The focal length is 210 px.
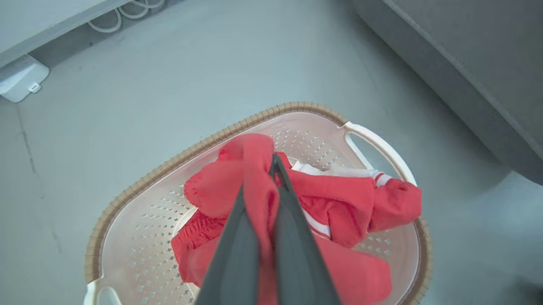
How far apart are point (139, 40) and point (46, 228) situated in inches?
15.14

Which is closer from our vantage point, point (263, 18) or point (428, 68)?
point (428, 68)

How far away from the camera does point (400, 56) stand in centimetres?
40.4

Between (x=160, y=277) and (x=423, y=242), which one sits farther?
(x=160, y=277)

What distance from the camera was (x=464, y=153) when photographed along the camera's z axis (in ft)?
1.26

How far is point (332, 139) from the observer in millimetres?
251

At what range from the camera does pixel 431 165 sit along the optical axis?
37.5 centimetres

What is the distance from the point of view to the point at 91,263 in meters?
0.17

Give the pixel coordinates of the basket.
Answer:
(169, 164)

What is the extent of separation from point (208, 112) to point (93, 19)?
0.33 meters

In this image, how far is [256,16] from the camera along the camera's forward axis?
463 millimetres

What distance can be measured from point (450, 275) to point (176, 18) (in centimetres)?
71.2

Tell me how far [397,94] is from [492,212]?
27.1 centimetres

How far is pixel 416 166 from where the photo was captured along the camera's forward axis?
37.3cm

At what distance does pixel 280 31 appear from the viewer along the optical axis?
1.488 ft

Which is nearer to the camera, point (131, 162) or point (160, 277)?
point (160, 277)

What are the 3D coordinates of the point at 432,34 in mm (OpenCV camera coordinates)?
(247, -170, 307)

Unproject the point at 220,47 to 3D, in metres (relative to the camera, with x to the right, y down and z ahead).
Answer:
(-0.104, -0.206, 0.434)
